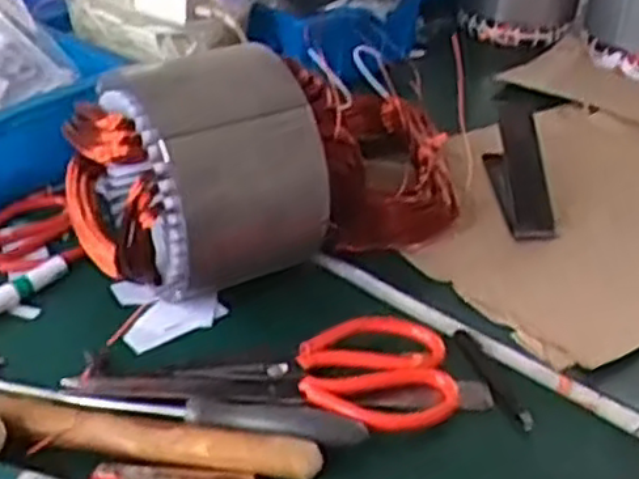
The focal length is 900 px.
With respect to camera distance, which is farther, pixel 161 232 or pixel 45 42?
pixel 45 42

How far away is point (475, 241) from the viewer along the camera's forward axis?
704 mm

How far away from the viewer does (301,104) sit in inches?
21.91

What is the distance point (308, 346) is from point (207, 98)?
163 millimetres

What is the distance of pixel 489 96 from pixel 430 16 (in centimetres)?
15.6

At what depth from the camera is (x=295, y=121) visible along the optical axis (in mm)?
542

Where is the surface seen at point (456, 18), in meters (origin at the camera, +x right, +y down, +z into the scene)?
(0.162, -0.262, 1.059)

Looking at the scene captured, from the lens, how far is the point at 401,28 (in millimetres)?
907

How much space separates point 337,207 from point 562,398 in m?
0.194

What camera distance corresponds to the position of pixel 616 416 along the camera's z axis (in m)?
0.545

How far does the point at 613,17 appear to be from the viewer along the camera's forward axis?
37.16 inches

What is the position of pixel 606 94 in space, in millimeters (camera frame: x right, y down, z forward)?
(298, -150, 922)

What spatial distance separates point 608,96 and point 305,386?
1.804 ft

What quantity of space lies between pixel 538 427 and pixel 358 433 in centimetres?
10.9

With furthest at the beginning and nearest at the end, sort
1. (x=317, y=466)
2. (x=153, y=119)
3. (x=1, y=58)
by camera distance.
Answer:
(x=1, y=58)
(x=153, y=119)
(x=317, y=466)

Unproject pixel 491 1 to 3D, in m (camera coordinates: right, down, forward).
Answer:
(0.193, -0.267, 1.001)

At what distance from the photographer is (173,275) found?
1.853 ft

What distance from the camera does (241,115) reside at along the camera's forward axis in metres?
0.534

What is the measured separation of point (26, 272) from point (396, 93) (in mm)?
319

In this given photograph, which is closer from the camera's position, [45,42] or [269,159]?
[269,159]

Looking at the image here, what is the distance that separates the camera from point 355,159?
58.9cm

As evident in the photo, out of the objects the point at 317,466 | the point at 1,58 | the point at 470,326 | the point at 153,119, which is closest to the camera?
the point at 317,466

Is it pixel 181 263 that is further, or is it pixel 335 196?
pixel 335 196
